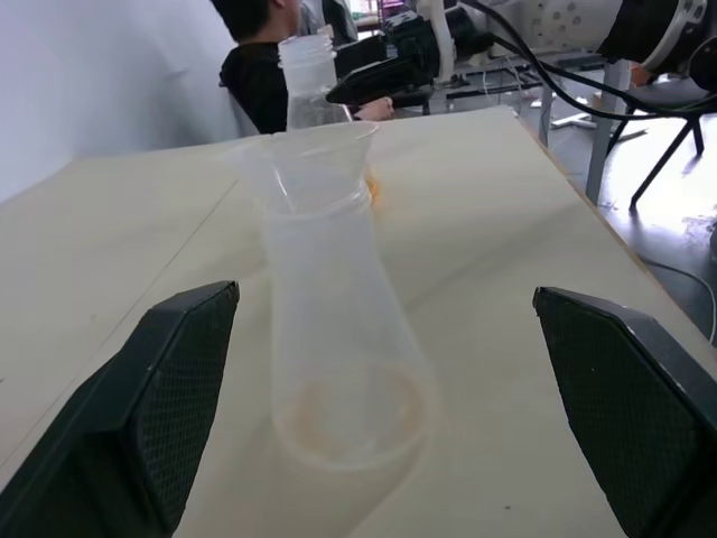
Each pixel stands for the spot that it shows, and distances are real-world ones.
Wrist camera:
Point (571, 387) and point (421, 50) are 0.31 m apart.
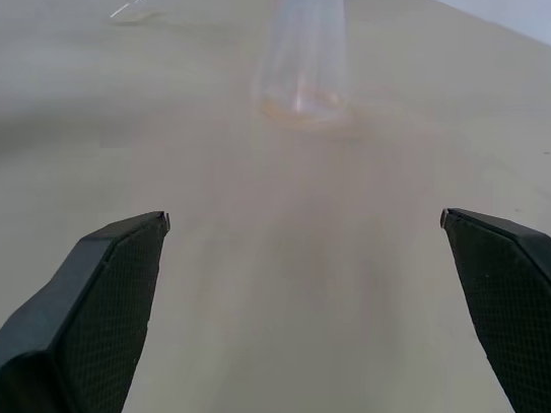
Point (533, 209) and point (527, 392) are 0.23 m apart.
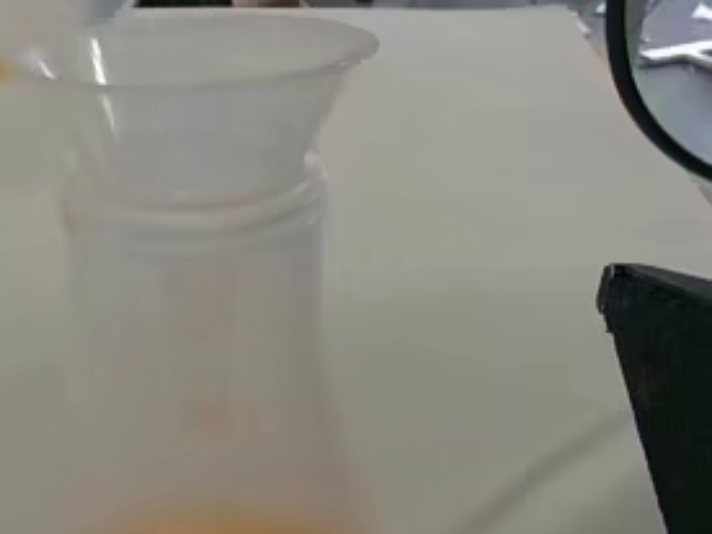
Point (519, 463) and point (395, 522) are 0.04 m apart.
